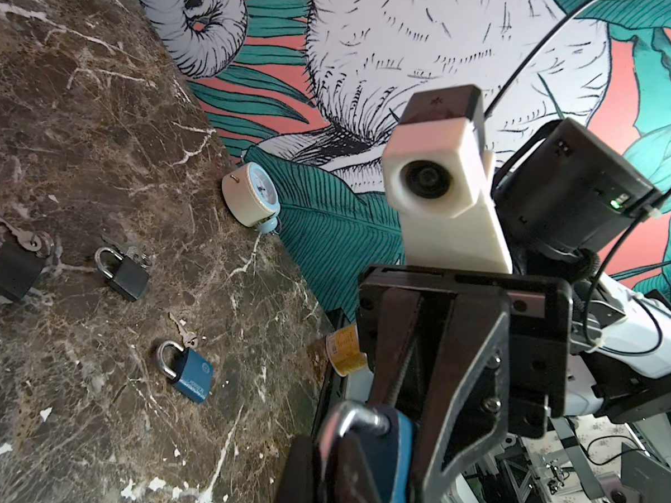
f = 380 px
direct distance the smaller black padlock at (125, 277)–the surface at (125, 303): 2.2 cm
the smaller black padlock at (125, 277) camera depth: 33.2 cm
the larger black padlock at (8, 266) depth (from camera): 24.8 cm
